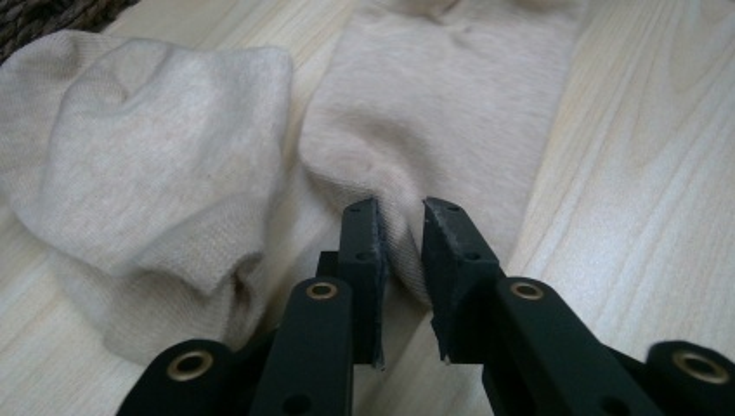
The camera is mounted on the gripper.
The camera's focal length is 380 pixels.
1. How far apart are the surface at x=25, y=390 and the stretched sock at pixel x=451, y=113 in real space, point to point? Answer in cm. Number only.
14.9
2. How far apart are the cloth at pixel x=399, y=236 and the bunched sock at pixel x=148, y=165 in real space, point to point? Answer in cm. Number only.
7.4
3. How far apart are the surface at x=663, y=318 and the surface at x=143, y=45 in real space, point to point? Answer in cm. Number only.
19.7
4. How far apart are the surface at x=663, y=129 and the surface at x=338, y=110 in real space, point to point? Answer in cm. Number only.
11.6
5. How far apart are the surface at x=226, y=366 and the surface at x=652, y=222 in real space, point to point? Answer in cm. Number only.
13.2
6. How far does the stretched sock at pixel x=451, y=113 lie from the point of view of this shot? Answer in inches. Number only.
5.2
